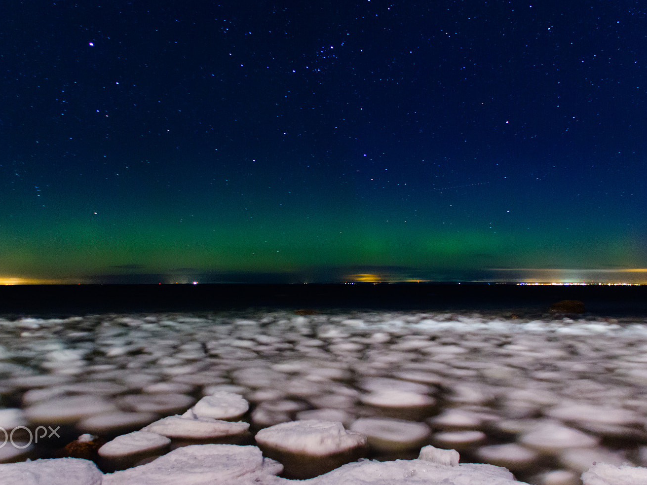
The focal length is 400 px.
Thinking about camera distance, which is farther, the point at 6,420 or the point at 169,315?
the point at 169,315

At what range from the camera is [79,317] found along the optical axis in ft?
23.6

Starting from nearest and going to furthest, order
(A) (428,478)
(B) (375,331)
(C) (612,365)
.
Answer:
(A) (428,478)
(C) (612,365)
(B) (375,331)

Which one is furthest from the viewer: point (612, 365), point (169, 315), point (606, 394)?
point (169, 315)

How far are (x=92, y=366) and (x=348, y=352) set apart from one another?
2.03 m

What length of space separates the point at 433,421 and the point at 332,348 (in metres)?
1.94

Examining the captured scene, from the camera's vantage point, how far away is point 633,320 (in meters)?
6.63

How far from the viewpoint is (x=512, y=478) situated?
4.19 feet

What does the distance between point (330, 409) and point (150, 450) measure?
0.85 m

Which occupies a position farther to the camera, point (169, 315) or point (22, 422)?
point (169, 315)

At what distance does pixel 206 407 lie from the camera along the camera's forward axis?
194 cm

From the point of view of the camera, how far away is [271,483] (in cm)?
129

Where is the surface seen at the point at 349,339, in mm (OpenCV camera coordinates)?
(283, 1066, 4306)

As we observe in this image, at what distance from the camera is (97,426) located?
5.98 ft

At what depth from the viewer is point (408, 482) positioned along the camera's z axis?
1.26 m

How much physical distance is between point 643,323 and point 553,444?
607 cm

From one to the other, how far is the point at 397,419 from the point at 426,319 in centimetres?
463

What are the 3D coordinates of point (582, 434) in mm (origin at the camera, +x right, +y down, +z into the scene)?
(1095, 818, 1658)

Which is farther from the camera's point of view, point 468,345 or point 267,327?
point 267,327

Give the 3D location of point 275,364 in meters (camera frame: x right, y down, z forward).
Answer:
(-0.36, 0.93, 3.02)

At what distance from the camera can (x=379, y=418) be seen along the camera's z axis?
1900mm

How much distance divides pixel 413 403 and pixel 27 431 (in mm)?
1804

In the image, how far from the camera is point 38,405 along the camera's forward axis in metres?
2.09
